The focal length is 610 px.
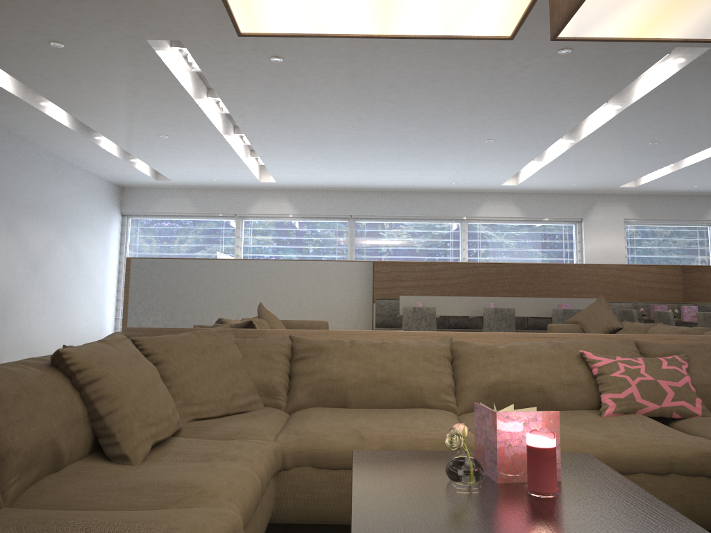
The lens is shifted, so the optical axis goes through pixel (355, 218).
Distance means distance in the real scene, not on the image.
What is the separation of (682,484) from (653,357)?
2.39 ft

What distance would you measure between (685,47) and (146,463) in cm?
439

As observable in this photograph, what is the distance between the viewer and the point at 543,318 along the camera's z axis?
9.29 feet

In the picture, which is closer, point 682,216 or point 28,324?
point 28,324

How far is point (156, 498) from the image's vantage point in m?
1.34

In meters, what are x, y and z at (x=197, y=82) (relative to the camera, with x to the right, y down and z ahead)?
(-1.37, -1.18, 5.34)

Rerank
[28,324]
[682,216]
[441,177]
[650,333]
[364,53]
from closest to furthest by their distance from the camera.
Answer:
[650,333] < [364,53] < [28,324] < [441,177] < [682,216]

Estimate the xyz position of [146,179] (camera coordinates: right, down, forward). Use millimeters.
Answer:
(-3003, -557, 8805)

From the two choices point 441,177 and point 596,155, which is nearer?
point 596,155

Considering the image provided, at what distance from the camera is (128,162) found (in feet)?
25.6

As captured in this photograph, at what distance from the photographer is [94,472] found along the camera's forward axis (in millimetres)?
1499

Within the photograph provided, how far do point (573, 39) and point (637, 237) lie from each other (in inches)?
312

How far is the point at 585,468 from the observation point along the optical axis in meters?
1.55

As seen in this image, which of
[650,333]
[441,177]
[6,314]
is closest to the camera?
[650,333]

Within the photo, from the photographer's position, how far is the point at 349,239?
9494 millimetres

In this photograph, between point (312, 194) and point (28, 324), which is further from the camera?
point (312, 194)

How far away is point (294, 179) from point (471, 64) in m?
4.63

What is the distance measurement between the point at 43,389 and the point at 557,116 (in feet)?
16.4

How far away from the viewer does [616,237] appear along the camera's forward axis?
9.37m

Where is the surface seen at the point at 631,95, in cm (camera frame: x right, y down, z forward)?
(234, -104, 520)

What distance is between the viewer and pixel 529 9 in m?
2.26

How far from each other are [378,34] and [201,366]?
4.84ft

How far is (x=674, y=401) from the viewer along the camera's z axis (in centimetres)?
234
